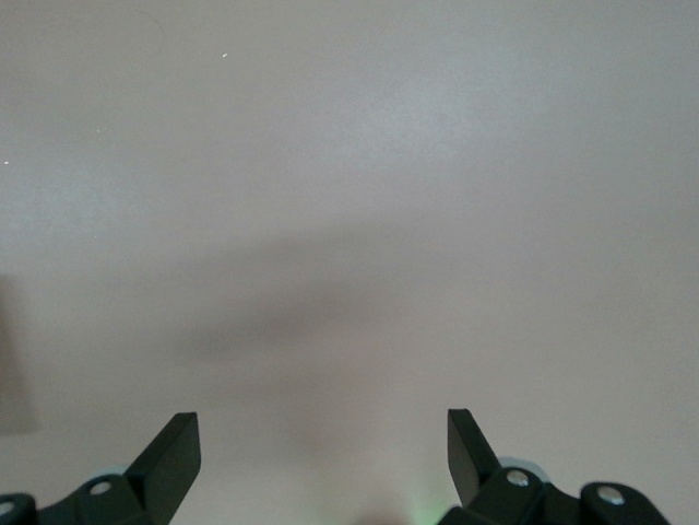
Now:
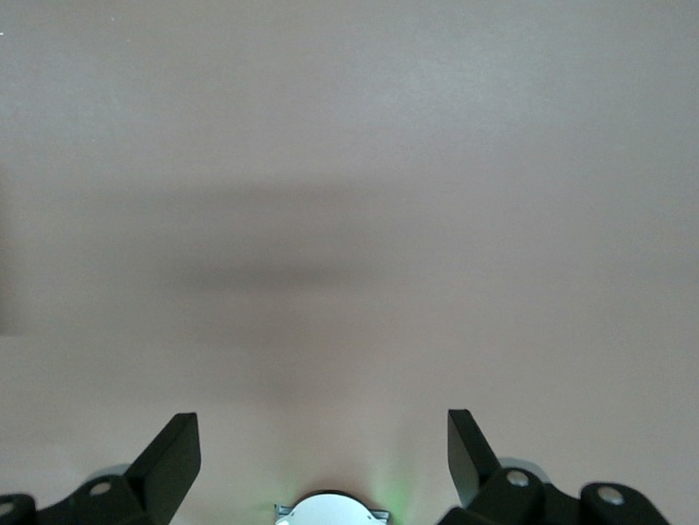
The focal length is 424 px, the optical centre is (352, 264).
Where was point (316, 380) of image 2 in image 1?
[334, 418]
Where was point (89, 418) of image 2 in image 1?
hidden
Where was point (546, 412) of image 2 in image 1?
[561, 409]
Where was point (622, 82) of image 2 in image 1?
[549, 94]
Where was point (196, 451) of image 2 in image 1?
on the gripper
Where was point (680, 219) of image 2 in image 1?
[636, 201]
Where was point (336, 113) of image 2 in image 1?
[304, 170]
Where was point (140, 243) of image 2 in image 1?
[150, 320]
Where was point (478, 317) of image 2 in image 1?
[474, 329]
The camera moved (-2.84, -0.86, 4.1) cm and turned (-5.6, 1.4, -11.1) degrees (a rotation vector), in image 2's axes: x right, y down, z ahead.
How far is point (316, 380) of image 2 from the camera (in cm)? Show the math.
Same point in image 1: (334, 418)
Lens distortion: small
With the camera's turn undone = (334, 418) rotated by (5.6, -1.4, 11.1) degrees = (300, 366)
Disparity in x = 300 − 316 = -16 px
Pixels from centre = 300 − 352 = -52 px
Depth = (focal length × move right − pixels from centre × move ahead) ÷ disparity = (424 × (-2.84) − (-52) × 4.1) ÷ (-16) = (-1204.16 − (-213.2)) ÷ (-16) = -990.96 ÷ (-16) = 61.9 cm
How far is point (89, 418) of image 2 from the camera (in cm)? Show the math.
Same point in image 1: hidden, so can't triangulate
Depth by eye ≈ 66.7 cm
